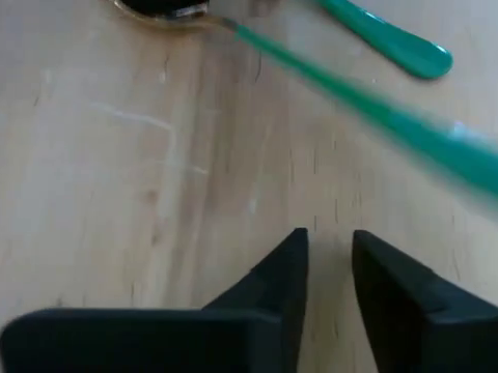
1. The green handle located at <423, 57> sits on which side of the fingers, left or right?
Right.
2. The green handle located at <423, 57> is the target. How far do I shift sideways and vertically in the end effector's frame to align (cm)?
Right: 4.9 centimeters / up: 6.0 centimeters.
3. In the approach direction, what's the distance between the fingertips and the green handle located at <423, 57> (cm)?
6.3 centimeters.
